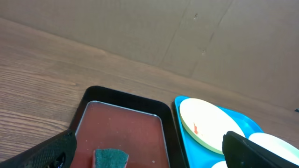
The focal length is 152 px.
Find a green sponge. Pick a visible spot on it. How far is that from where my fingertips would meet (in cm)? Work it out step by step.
Where the fingertips would meet: at (148, 137), depth ≈ 9.5 cm
Green sponge: at (111, 157), depth ≈ 20.9 cm
Forward = object depth - fingertip depth = 20.9 - 9.5 = 11.4 cm
Right of the fingertips ≈ -5.3 cm
Down from the fingertips ≈ 6.9 cm
Straight-line distance = sqrt(forward^2 + right^2 + down^2) = sqrt(11.4^2 + (-5.3)^2 + 6.9^2) = 14.3 cm
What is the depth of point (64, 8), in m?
0.506
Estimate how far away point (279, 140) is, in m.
0.411
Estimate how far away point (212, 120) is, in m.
0.436
